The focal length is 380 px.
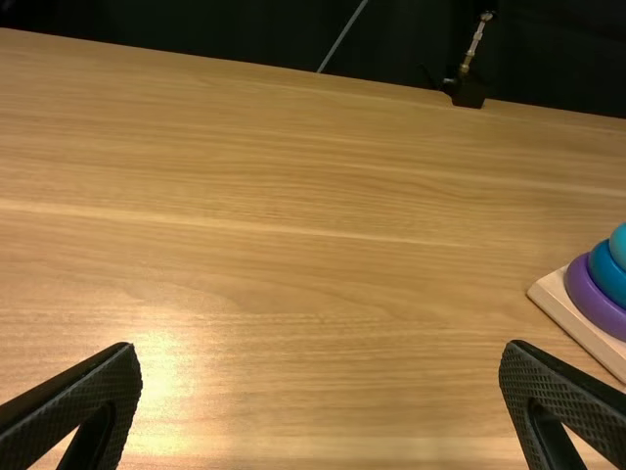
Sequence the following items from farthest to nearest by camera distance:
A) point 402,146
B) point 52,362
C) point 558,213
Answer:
point 402,146 > point 558,213 > point 52,362

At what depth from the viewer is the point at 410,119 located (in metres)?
0.505

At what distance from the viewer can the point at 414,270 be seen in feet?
0.987

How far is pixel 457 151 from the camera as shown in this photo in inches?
18.16

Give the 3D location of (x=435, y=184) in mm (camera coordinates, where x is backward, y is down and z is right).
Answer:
(-398, -51, 124)

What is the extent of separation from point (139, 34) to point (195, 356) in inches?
21.65

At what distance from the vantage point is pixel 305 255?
0.295 m

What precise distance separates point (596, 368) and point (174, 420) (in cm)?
27.0

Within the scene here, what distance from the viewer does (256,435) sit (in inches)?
7.68

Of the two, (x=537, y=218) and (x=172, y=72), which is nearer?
(x=537, y=218)

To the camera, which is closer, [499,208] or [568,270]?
[568,270]

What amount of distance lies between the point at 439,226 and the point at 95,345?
280 millimetres

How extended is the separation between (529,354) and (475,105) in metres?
0.573

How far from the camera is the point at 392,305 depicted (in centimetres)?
27.1

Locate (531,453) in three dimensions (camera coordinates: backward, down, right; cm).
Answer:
(-7.1, 4.1, 4.0)

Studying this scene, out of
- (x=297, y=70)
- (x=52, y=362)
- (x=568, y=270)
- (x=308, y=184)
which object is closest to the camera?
(x=52, y=362)

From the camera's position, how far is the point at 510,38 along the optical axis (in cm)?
66.4

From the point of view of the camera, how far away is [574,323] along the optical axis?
26.7 centimetres

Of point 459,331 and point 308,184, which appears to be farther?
point 308,184

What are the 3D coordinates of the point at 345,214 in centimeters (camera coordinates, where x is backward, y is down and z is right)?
(-33.9, -1.6, 2.6)

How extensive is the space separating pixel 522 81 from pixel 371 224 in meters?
0.575

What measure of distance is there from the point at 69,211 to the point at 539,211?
1.414 feet

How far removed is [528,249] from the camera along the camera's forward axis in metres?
0.343
